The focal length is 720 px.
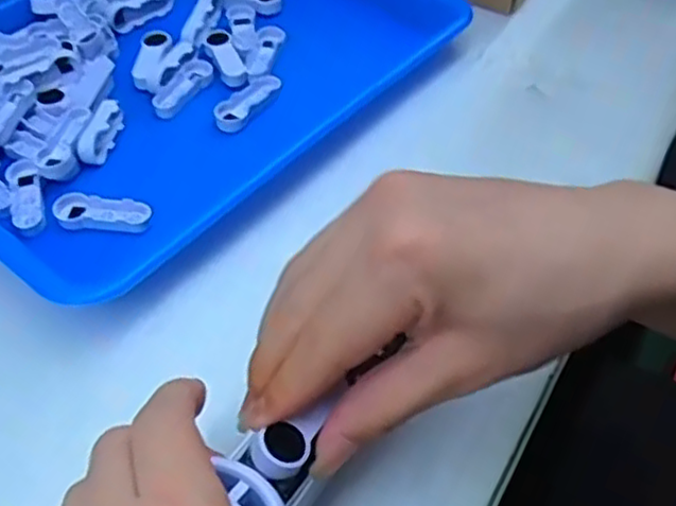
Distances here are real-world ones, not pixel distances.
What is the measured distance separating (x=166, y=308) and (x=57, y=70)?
0.183 meters

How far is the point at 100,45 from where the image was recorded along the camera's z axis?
462 millimetres

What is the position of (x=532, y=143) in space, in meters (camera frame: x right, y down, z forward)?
(0.121, -0.068, 0.446)

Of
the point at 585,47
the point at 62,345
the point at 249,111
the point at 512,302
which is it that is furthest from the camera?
the point at 585,47

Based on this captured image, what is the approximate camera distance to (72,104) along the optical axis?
16.86 inches

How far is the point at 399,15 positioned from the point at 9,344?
0.338 metres

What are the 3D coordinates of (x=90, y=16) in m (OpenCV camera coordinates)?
(-0.166, -0.159, 0.484)

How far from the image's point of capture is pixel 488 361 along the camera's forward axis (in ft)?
0.773

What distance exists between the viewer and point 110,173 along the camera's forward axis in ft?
1.331

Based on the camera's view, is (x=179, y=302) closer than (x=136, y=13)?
Yes

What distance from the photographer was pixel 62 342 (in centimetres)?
33.3

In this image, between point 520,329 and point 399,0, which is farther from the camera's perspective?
point 399,0

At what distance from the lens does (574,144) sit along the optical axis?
0.445m

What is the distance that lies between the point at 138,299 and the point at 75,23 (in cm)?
21.4

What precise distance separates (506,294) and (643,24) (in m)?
0.379

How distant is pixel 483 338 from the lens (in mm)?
230

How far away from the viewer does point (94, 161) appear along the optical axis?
0.410 m

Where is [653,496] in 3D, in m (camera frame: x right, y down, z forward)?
(0.185, 0.143, 0.419)

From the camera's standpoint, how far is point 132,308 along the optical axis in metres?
0.352

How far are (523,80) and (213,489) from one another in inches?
14.06

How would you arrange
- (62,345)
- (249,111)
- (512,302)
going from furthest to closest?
(249,111) → (62,345) → (512,302)

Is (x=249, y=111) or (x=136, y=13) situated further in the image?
(x=136, y=13)

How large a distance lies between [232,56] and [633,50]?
0.273 m
